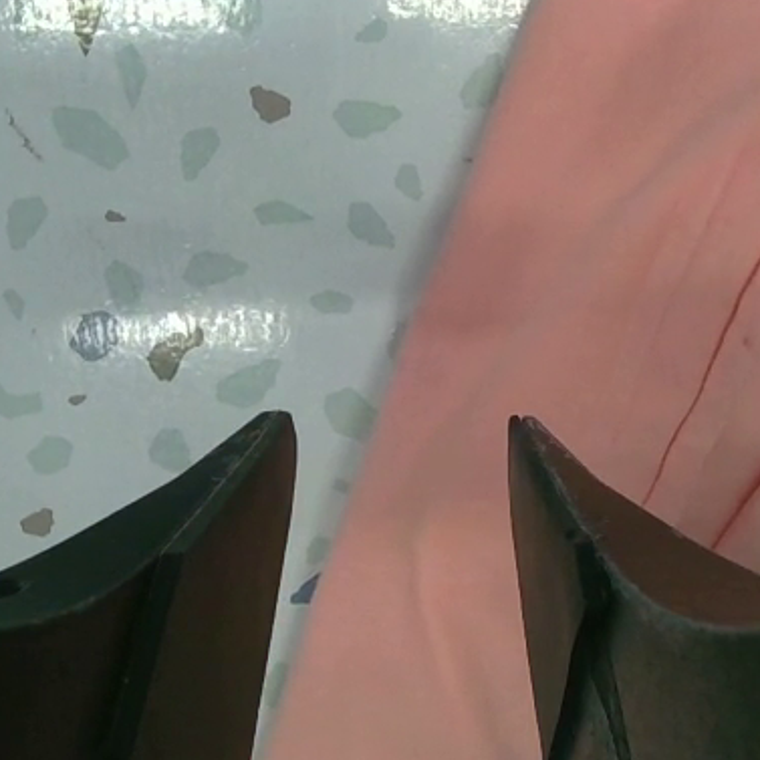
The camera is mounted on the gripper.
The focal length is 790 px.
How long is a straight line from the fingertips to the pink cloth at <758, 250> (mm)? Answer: 132 mm
